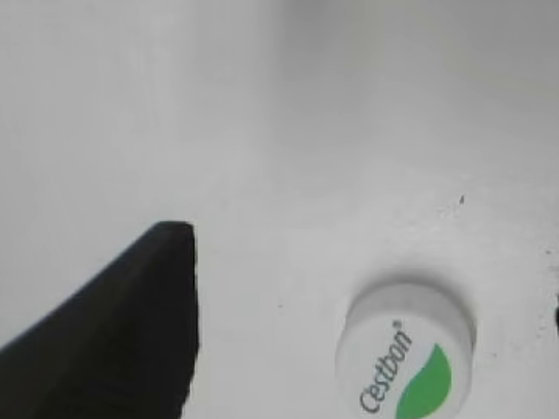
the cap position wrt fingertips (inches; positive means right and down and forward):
[+0.2, +2.1, +1.4]
